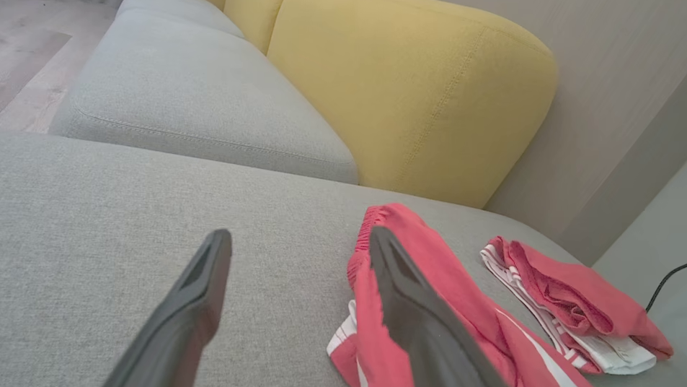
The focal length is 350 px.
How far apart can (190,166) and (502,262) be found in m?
0.39

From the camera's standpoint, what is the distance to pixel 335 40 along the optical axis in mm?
1018

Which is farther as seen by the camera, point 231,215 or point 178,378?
point 231,215

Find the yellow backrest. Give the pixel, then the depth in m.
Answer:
(414, 76), 0.729 m

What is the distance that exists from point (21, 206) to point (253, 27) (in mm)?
1740

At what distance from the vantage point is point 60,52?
152.7cm

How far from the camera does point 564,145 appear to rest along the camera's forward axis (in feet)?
2.60

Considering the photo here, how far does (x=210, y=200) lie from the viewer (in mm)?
337

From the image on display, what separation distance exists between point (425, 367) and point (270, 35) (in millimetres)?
1713

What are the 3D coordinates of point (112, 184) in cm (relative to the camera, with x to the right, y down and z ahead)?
(-21.3, -0.9, 30.1)

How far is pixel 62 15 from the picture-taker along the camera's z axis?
2081 millimetres

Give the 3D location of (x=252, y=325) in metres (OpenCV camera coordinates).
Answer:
(-0.062, 0.090, 0.231)

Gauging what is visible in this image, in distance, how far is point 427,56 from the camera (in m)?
0.71

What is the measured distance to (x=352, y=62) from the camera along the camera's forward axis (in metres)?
0.92

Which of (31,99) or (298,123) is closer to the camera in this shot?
(298,123)

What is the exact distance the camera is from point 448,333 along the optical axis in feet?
0.24

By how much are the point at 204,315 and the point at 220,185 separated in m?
0.32

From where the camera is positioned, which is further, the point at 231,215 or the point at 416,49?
the point at 416,49
